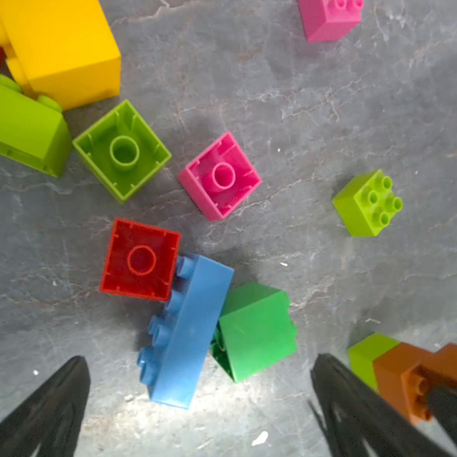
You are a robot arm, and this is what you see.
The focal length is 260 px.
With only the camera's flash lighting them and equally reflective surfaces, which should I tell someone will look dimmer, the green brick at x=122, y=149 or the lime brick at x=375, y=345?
the lime brick
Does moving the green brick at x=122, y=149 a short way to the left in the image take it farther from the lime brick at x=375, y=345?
yes
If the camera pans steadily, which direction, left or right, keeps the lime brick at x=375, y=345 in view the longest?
right
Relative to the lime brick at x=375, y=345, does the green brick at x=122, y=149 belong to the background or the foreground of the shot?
the foreground
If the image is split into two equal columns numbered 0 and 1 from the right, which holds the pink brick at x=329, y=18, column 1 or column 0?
column 0
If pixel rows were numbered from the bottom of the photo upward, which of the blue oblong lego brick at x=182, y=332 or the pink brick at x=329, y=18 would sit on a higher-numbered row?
the pink brick
